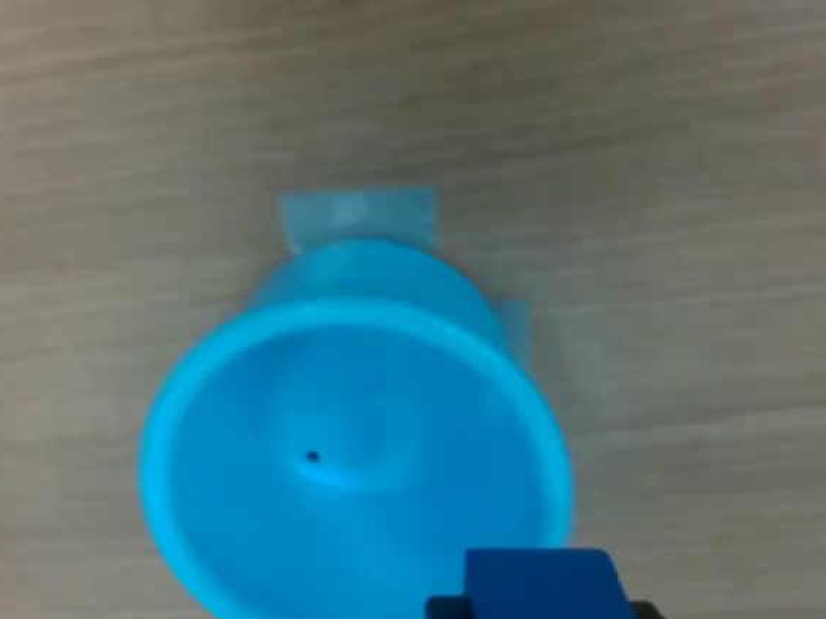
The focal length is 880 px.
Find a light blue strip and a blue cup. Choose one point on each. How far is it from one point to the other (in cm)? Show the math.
Light blue strip: pixel (399, 216), depth: about 25.3 cm
Blue cup: pixel (352, 434), depth: about 27.7 cm
Gap across the image: about 6.7 cm
Depth gap = 27.7 - 25.3 = 2.4 cm
Straight-line distance = sqrt(gap across the image^2 + depth gap^2) = sqrt(6.7^2 + 2.4^2) = 7.1 cm
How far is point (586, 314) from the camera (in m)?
0.261
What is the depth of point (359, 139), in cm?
24.6
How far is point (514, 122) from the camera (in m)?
0.241
